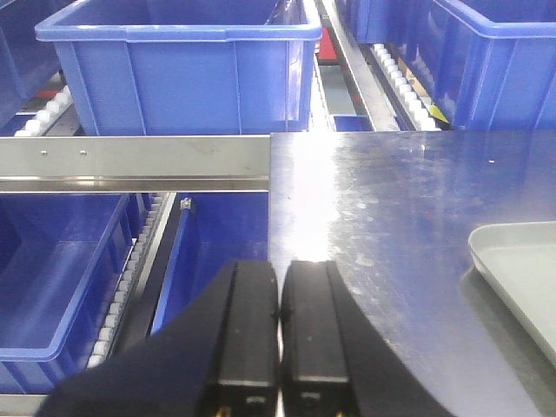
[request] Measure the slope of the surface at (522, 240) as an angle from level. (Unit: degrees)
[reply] 64
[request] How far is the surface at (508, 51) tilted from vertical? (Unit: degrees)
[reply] 16
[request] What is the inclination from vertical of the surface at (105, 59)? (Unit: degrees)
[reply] 11
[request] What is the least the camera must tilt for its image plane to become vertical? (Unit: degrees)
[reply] 32
